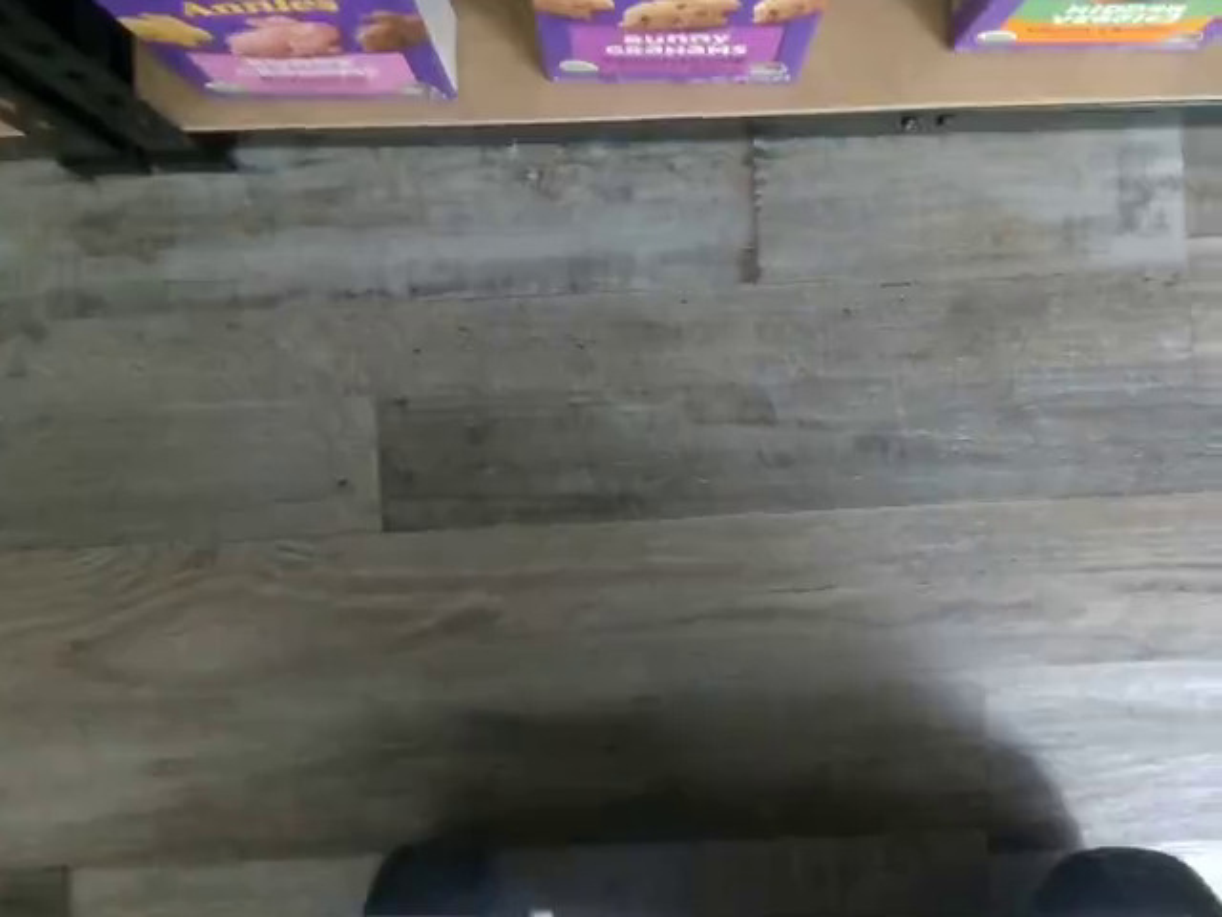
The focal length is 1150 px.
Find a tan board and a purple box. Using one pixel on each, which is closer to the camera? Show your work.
Tan board: pixel (881, 58), depth ~ 64.8 cm
Purple box: pixel (592, 39), depth ~ 57.8 cm
Comparison: 57.8 < 64.8
Closer to the camera: purple box
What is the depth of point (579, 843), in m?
0.709
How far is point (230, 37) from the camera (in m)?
0.537
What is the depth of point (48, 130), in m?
0.644
